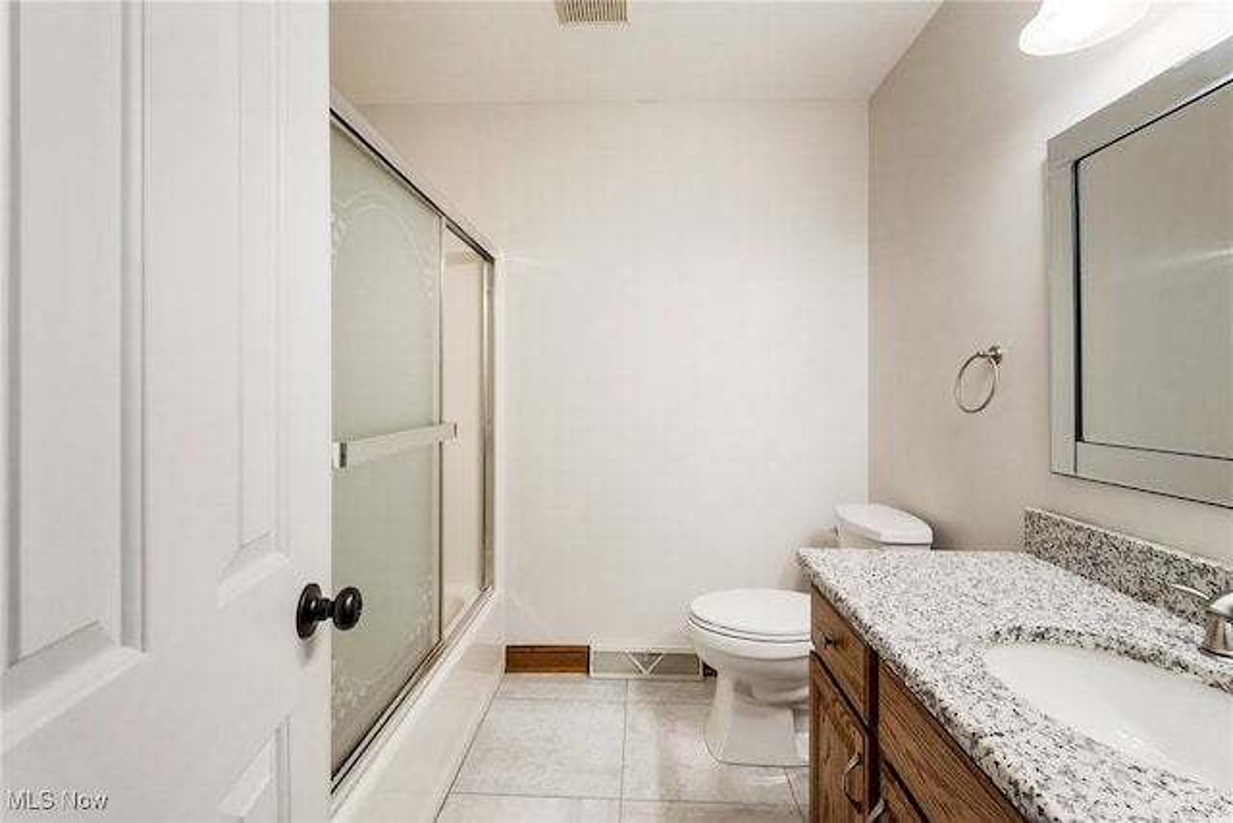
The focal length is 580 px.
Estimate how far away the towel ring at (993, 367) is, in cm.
157.0
